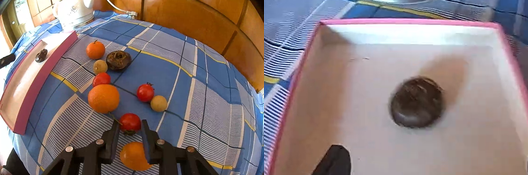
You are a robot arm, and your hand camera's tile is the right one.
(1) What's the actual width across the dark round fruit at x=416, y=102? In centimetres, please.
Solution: Roughly 4.3 cm.
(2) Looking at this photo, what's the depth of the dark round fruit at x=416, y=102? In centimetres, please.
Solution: The depth is 21.9 cm.
